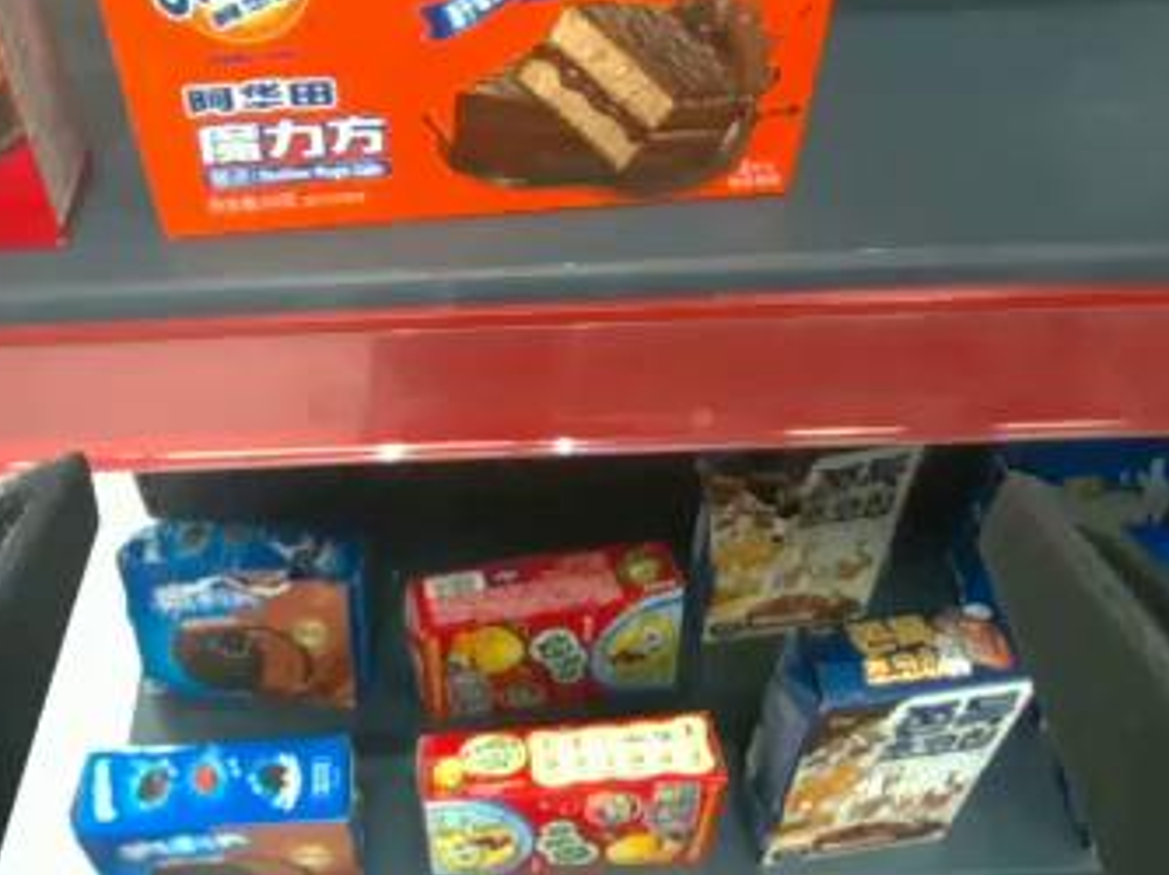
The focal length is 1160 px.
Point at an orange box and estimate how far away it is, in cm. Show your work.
Location: (383, 71)
Edges: (124, 80), (813, 80)
Apparent size = 813 − 124 = 689 px
True size ≈ 15.8 cm
Depth = focal length × true size / apparent size = 1160 × 15.8 / 689 = 26.6 cm
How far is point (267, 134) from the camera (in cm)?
26.6
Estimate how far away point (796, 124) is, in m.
0.278
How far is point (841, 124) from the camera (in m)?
0.316
